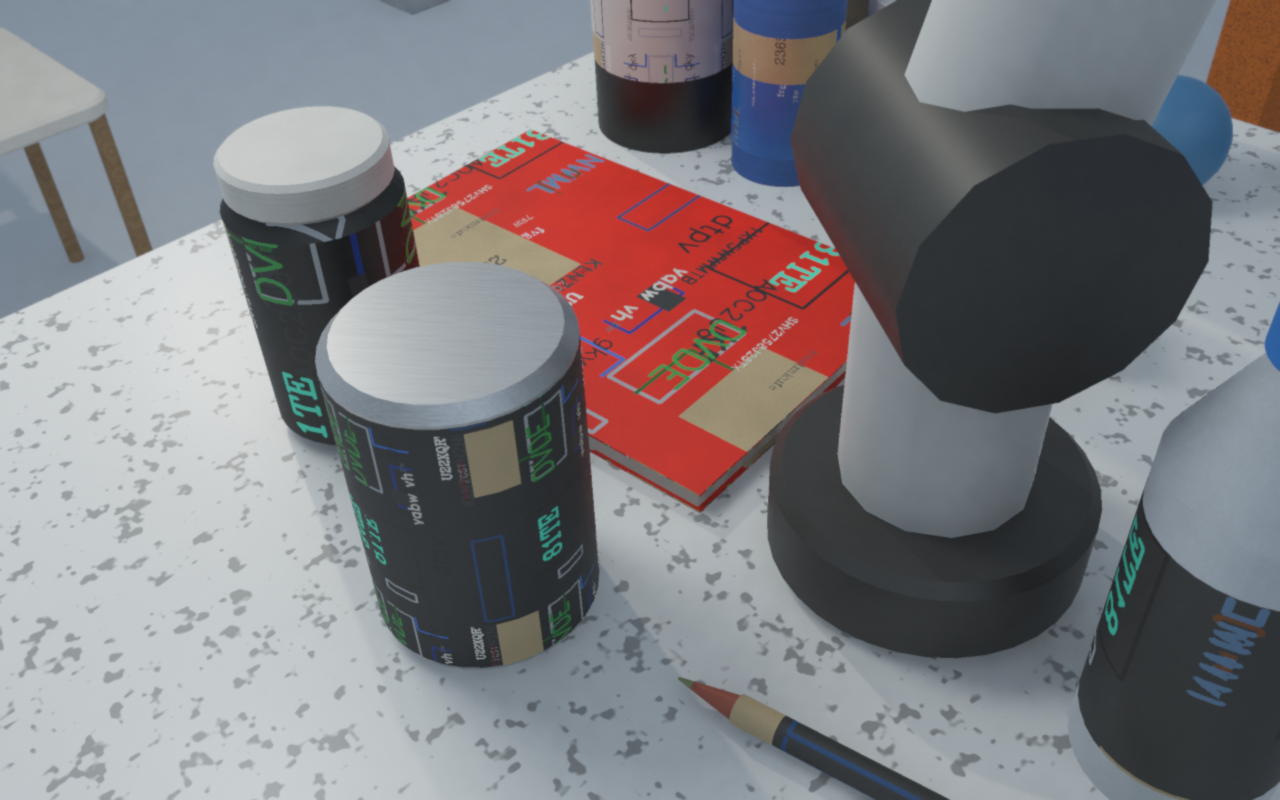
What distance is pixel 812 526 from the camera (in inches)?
14.81

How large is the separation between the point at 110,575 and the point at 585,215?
0.867ft

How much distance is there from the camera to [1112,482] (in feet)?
1.429

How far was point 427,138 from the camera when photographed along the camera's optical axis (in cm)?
65.1

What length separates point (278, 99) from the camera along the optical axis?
280.9 cm

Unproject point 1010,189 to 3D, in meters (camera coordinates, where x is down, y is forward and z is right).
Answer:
(-0.048, 0.274, 0.084)

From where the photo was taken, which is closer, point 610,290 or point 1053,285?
point 1053,285

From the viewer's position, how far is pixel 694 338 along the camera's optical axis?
493 mm

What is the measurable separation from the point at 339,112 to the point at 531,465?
17.1 centimetres

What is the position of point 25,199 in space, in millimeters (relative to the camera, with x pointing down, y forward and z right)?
(-416, 2495, -1276)

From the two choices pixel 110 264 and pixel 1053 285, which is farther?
pixel 110 264

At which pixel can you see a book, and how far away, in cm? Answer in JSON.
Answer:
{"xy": [656, 304], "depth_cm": 51.2}

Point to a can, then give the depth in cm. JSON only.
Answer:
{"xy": [466, 459], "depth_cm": 31.9}

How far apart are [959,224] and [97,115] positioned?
1.816 meters

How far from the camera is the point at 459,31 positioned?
3.070 meters

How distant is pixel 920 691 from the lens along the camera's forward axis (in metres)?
0.370

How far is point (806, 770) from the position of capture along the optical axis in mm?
350

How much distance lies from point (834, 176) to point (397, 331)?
12.8cm

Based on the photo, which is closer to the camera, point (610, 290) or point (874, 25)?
point (874, 25)
